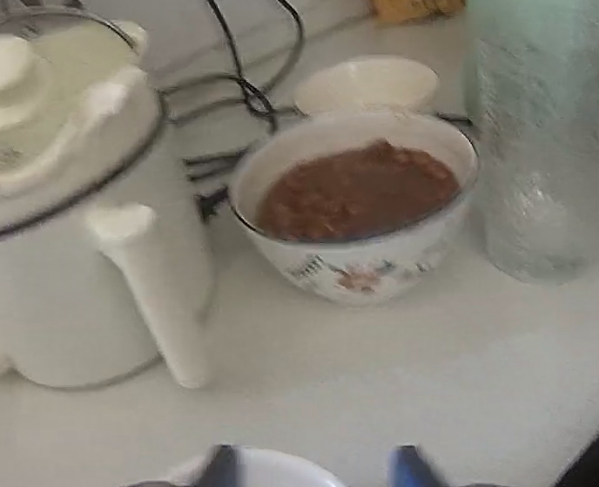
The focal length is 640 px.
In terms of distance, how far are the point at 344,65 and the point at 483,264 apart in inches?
8.73

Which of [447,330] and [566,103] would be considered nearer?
[566,103]

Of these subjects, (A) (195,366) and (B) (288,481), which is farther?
(A) (195,366)

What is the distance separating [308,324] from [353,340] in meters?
0.033

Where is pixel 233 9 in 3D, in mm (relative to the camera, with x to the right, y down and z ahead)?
(-73, -262, 684)

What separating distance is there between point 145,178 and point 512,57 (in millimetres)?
210

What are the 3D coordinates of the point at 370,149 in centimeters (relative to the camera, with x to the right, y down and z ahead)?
(4.9, -6.6, 44.4)

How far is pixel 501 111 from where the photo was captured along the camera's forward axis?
354 mm

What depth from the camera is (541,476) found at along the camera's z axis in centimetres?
28.1

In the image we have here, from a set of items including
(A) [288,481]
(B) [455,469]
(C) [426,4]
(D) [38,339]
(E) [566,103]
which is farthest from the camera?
(C) [426,4]

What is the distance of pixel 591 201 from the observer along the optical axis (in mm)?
360

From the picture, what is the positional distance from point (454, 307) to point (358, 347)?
0.065 metres

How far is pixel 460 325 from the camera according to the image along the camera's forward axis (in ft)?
1.210

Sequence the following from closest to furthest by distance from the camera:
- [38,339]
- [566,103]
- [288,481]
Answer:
[288,481], [566,103], [38,339]

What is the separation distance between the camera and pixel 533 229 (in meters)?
0.372

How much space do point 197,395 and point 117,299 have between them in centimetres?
7.3

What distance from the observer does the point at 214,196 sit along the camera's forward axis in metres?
0.497

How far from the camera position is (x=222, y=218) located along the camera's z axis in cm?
50.3

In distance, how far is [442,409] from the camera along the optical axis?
0.325 m

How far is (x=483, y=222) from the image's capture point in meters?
0.438

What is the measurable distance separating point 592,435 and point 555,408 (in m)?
0.026

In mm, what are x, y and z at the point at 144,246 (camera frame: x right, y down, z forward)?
(-70, 1, 286)

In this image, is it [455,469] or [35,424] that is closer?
[455,469]
